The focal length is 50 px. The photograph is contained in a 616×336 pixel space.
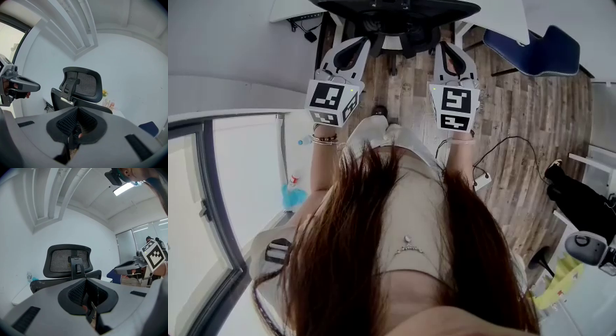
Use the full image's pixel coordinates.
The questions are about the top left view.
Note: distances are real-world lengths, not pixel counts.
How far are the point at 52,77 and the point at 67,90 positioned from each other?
0.630 metres

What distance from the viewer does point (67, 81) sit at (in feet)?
0.854

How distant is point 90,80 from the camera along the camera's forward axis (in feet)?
0.893

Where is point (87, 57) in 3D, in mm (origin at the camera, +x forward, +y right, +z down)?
(1006, 90, -583)

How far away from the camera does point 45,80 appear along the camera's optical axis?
59.1 cm

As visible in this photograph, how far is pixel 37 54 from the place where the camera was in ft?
1.350

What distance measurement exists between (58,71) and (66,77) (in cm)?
56.0

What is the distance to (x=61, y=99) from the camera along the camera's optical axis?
25.9cm

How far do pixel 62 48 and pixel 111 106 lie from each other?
1.298 m

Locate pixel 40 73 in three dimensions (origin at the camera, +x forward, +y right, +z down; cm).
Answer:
(51.1, -57.0, -14.7)

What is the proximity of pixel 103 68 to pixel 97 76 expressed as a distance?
29.36 inches

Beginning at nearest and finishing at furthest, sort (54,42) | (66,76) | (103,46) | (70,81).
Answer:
(70,81) → (66,76) → (54,42) → (103,46)

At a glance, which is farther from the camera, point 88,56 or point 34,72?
point 88,56

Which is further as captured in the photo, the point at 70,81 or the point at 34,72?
the point at 34,72

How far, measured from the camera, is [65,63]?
0.877 metres

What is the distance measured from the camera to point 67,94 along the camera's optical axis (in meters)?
0.236

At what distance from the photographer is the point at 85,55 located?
3.362ft
